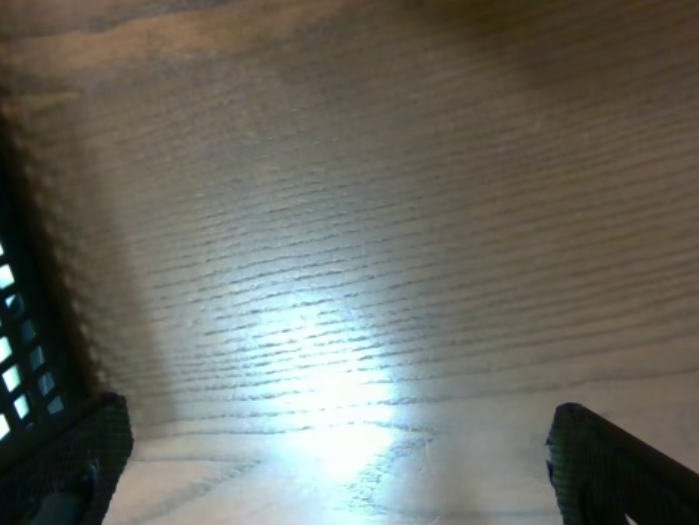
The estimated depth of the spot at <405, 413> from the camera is 22.3 cm.
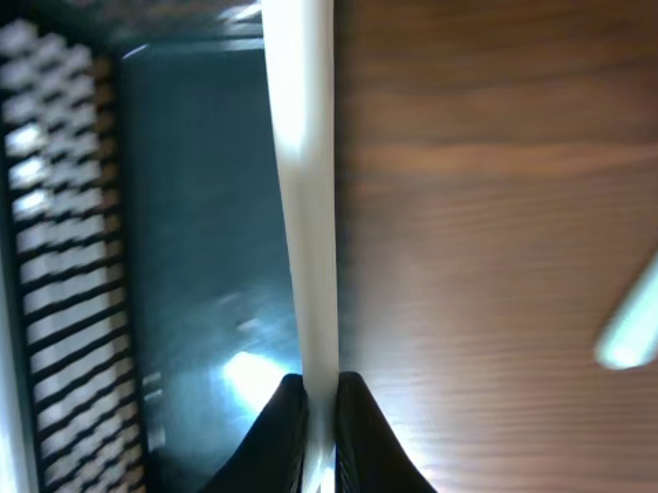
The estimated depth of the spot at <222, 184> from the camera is 23.1 cm.
